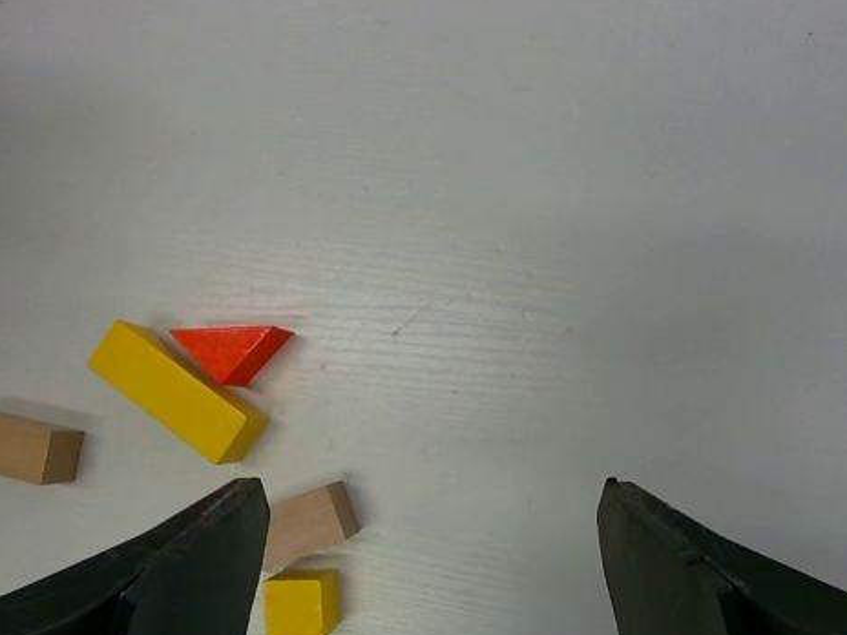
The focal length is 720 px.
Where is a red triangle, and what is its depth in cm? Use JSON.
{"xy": [234, 353], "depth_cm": 30.1}
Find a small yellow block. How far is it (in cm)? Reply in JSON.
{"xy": [302, 599], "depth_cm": 29.3}
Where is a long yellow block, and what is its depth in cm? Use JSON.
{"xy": [132, 360], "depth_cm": 30.8}
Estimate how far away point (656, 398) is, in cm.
30.0
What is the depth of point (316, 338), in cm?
32.1
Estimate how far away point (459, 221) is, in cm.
31.5
